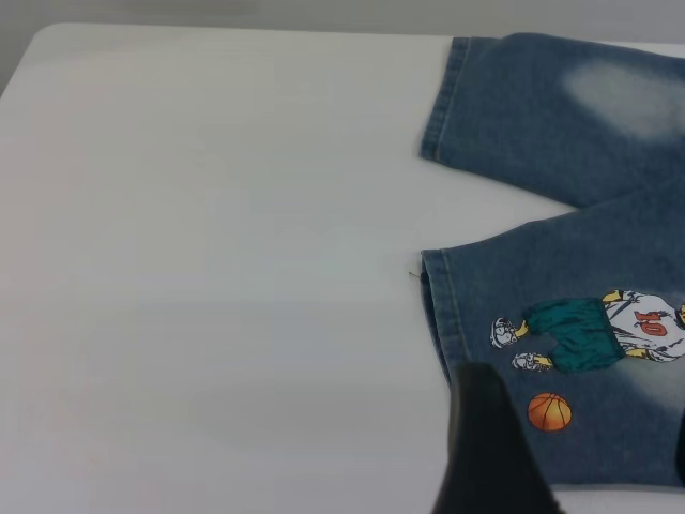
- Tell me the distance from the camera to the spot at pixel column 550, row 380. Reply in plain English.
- The depth of the spot at pixel column 550, row 380 is 45.7 centimetres.
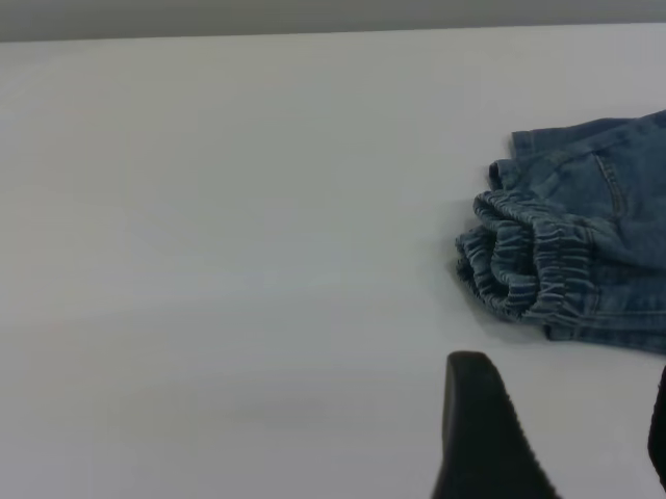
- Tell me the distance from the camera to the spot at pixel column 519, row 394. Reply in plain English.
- The depth of the spot at pixel column 519, row 394 is 46.9 centimetres.
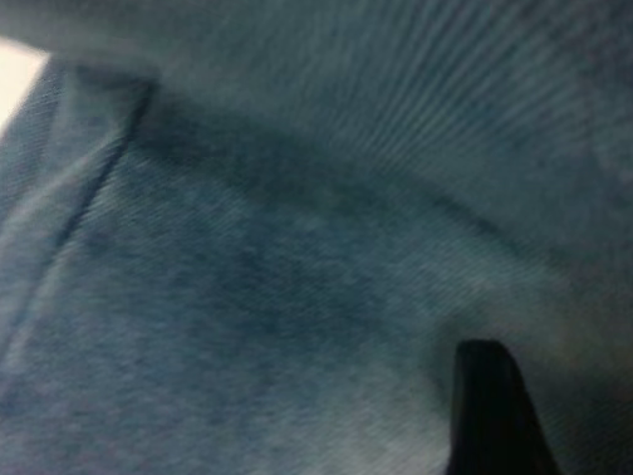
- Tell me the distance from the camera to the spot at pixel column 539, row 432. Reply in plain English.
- The depth of the spot at pixel column 539, row 432 is 9.7 centimetres.
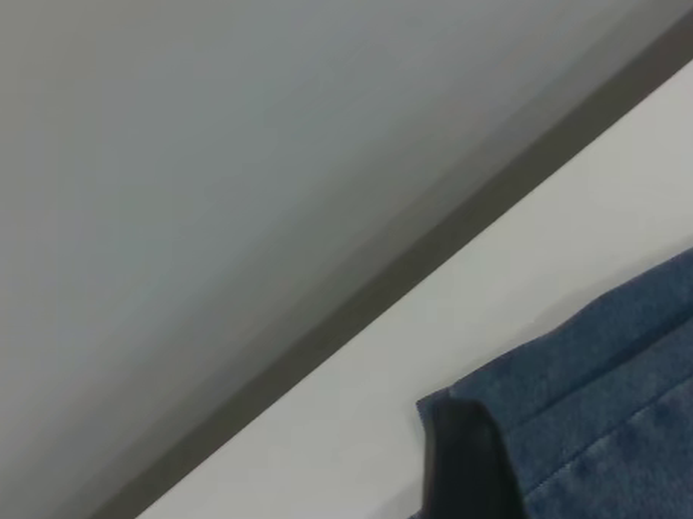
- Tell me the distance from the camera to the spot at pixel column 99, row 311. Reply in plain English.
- The depth of the spot at pixel column 99, row 311 is 47.5 centimetres.
